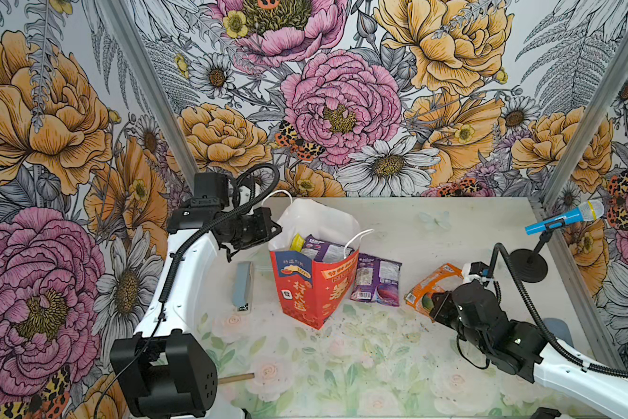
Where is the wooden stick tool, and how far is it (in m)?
(240, 377), 0.866 m
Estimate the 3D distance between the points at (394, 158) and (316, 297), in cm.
54.1
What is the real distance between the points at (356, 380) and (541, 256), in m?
0.655
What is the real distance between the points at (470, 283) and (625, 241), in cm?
56.1
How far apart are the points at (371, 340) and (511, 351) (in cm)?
42.5
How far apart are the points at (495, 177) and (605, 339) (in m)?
0.573
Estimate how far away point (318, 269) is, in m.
0.770
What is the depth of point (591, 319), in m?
0.994
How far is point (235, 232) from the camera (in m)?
0.687
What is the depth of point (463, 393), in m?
0.837
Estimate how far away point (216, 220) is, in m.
0.585
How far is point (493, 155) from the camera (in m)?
1.141
